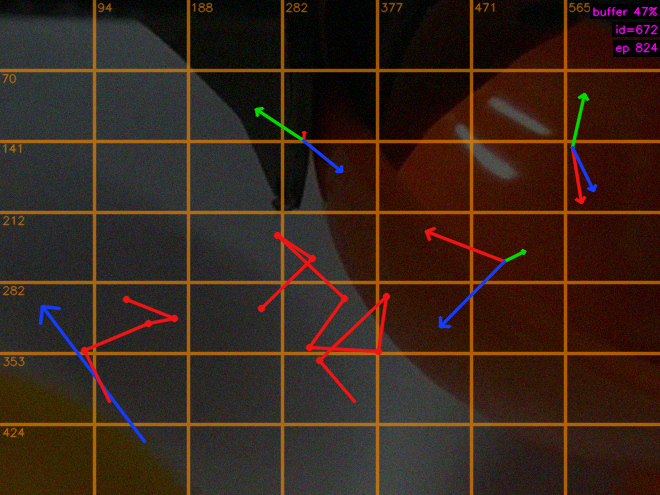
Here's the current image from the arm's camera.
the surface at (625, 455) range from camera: 12 centimetres
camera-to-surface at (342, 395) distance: 23 centimetres
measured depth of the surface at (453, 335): 12 centimetres
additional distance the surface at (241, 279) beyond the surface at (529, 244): 6 centimetres
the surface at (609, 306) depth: 17 centimetres
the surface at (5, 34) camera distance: 24 centimetres
